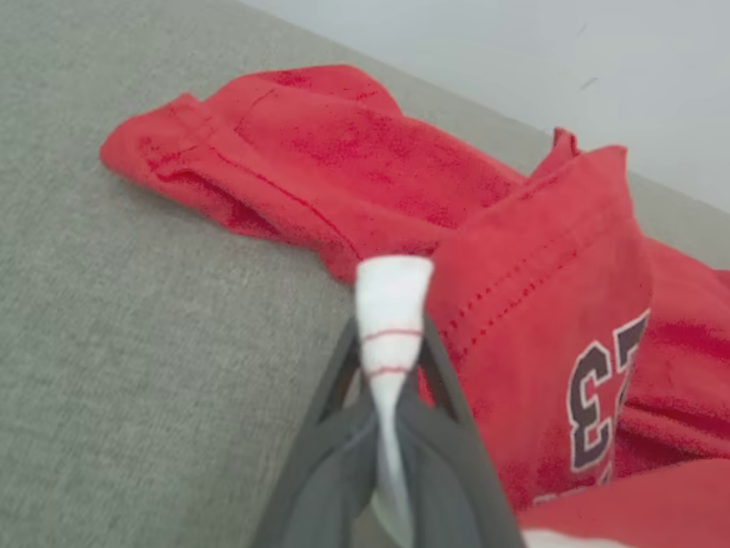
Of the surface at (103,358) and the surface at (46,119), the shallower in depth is the surface at (103,358).
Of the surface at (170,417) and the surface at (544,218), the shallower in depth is the surface at (544,218).
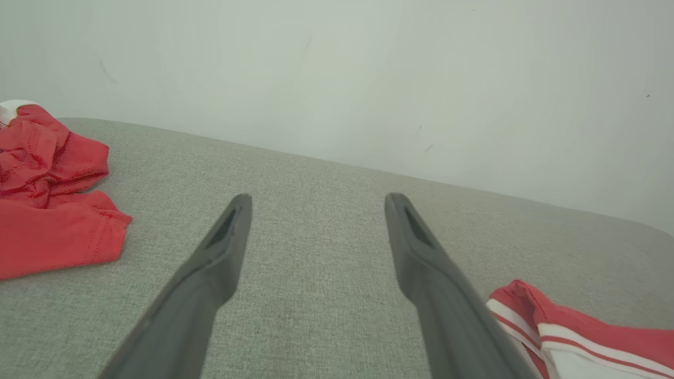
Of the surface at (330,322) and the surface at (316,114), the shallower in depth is the surface at (330,322).
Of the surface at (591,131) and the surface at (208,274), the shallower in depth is the surface at (208,274).
